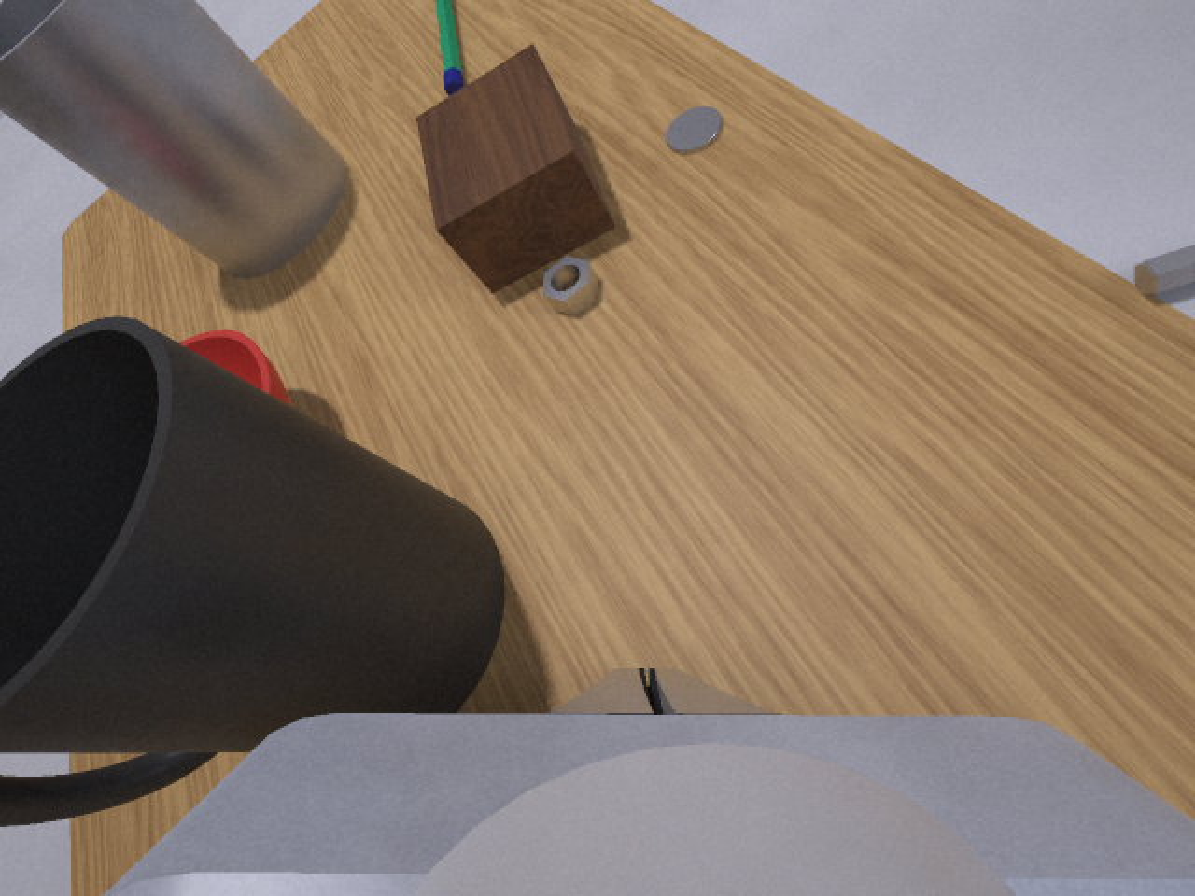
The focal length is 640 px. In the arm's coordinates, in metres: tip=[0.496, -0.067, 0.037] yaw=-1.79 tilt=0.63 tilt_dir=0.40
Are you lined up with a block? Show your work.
Block: at (510, 172)
Where the gripper would land if lowered straight down: (654, 684)
Gap right in the picture ≈ -0.030 m
Gap up in the picture ≈ 0.149 m
Picture right, in the arm's axes = (cos(yaw), sin(yaw)) = (cos(-1.79), sin(-1.79)) = (-0.217, -0.976)
Picture up, in the arm's axes = (-sin(yaw), cos(yaw)) = (0.976, -0.217)
Move = gap right × picture right + gap up × picture up = -0.030 × (-0.217, -0.976) + 0.149 × (0.976, -0.217) = (0.152, -0.003) m
Goal = tip + move = (0.496, -0.067) + (0.152, -0.003) = (0.648, -0.070) m
Length of the move = √(0.152² + (-0.003)²) = 0.152 m
Lined up (within 0.02 m)? 0.152 ≥ 0.02, so no
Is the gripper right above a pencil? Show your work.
Pencil: at (449, 47)
Where the gripper would land if lowered straight down: (654, 684)
Gap right in the picture ≈ -0.088 m
Gap up in the picture ≈ 0.283 m
Picture right, in the arm's axes = (cos(yaw), sin(yaw)) = (cos(-1.79), sin(-1.79)) = (-0.217, -0.976)
Picture up, in the arm's axes = (-sin(yaw), cos(yaw)) = (0.976, -0.217)
Move = gap right × picture right + gap up × picture up = -0.088 × (-0.217, -0.976) + 0.283 × (0.976, -0.217) = (0.295, 0.024) m
Goal = tip + move = (0.496, -0.067) + (0.295, 0.024) = (0.791, -0.043) m
Length of the move = √(0.295² + 0.024²) = 0.296 m
Lined up (within 0.02 m)? 0.296 ≥ 0.02, so no
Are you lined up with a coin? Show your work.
Coin: at (693, 129)
Where the gripper would land if lowered straight down: (654, 684)
Gap right in the picture ≈ 0.021 m
Gap up in the picture ≈ 0.180 m
Picture right, in the arm's axes = (cos(yaw), sin(yaw)) = (cos(-1.79), sin(-1.79)) = (-0.217, -0.976)
Picture up, in the arm's axes = (-sin(yaw), cos(yaw)) = (0.976, -0.217)
Move = gap right × picture right + gap up × picture up = 0.021 × (-0.217, -0.976) + 0.180 × (0.976, -0.217) = (0.171, -0.060) m
Goal = tip + move = (0.496, -0.067) + (0.171, -0.060) = (0.667, -0.127) m
Length of the move = √(0.171² + (-0.060)²) = 0.181 m
Lined up (within 0.02 m)? 0.181 ≥ 0.02, so no
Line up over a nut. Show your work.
Nut: at (568, 277)
Where the gripper would land if lowered straight down: (654, 684)
Gap right in the picture ≈ -0.025 m
Gap up in the picture ≈ 0.130 m
Picture right, in the arm's axes = (cos(yaw), sin(yaw)) = (cos(-1.79), sin(-1.79)) = (-0.217, -0.976)
Picture up, in the arm's axes = (-sin(yaw), cos(yaw)) = (0.976, -0.217)
Move = gap right × picture right + gap up × picture up = -0.025 × (-0.217, -0.976) + 0.130 × (0.976, -0.217) = (0.132, -0.004) m
Goal = tip + move = (0.496, -0.067) + (0.132, -0.004) = (0.628, -0.071) m
Length of the move = √(0.132² + (-0.004)²) = 0.132 m
Lined up to begin with (within 0.02 m)? 0.132 ≥ 0.02, so no
